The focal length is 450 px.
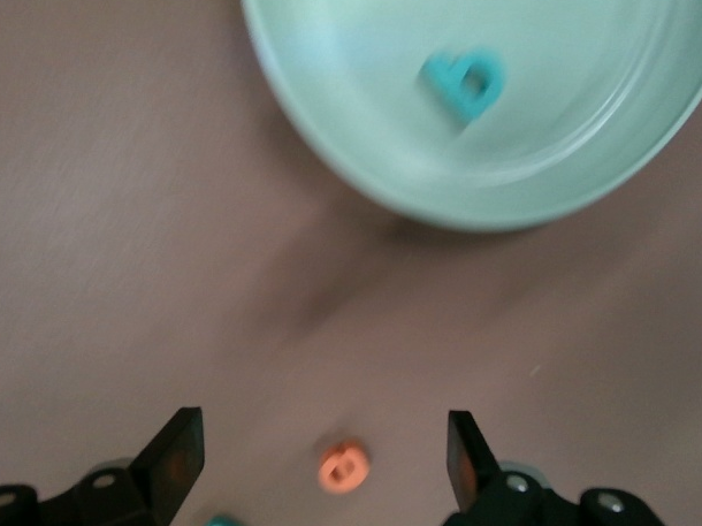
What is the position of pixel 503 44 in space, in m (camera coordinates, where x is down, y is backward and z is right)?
(-0.093, -0.186, 0.065)

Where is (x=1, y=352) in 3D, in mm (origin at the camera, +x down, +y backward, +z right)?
(41, -206, -160)

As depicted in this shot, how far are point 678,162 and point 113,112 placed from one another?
265mm

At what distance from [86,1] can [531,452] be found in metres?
0.31

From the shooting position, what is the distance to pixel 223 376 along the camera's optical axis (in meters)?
0.22

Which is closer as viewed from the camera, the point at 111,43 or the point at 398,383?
the point at 111,43

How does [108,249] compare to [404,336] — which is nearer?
[108,249]

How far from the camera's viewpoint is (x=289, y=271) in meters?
0.21

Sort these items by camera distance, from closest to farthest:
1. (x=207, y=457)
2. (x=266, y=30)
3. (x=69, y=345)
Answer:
1. (x=266, y=30)
2. (x=69, y=345)
3. (x=207, y=457)

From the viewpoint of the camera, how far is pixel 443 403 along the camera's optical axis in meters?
0.24

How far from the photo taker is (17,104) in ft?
0.59

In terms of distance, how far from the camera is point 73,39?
17.4cm

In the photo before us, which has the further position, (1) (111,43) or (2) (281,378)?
(2) (281,378)

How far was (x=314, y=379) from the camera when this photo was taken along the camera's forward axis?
8.99 inches

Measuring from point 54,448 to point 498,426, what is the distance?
0.23 metres

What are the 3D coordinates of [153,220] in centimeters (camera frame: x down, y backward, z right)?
(-1.9, -19.7, -8.7)

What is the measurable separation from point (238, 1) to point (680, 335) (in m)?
0.28

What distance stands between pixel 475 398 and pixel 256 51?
20.4 centimetres

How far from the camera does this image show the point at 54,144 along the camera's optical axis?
184 millimetres

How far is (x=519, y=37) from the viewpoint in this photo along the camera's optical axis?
0.612 feet

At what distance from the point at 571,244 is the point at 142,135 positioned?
208 mm

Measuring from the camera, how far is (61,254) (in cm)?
19.7

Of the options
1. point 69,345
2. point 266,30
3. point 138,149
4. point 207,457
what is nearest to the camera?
point 266,30
